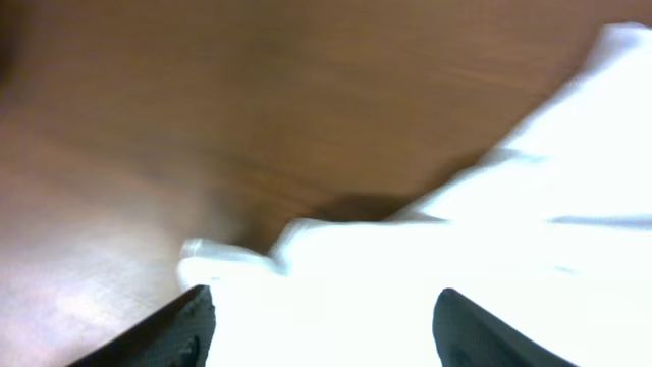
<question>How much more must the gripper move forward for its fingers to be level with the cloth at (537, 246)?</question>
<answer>0.151 meters</answer>
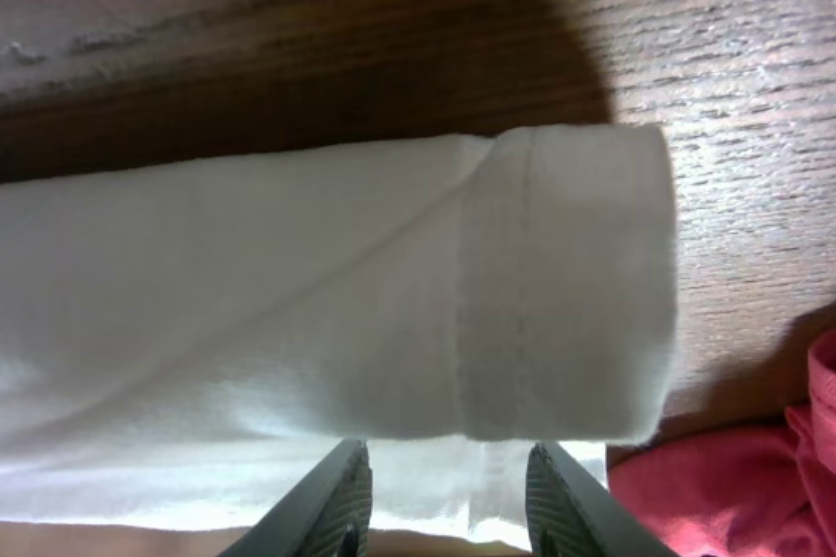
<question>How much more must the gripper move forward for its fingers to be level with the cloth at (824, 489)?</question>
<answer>0.026 meters</answer>
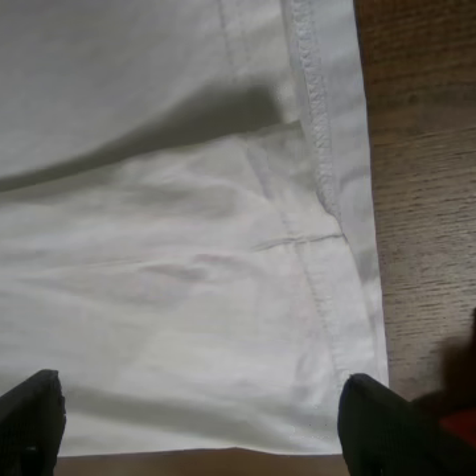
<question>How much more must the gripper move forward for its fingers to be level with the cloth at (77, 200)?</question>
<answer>0.103 meters</answer>
